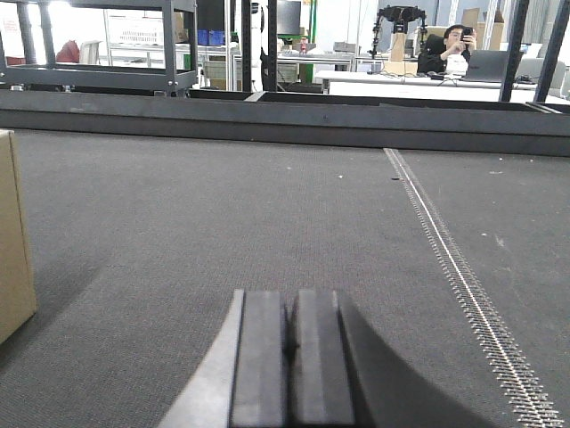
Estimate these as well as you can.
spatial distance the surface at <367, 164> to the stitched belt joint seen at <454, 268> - 38.0cm
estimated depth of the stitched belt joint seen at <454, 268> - 45.3cm
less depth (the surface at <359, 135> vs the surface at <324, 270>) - the surface at <324, 270>
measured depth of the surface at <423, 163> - 82.3cm
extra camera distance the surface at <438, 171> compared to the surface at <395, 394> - 70.4cm
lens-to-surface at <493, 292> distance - 41.3cm
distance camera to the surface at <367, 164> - 80.7cm
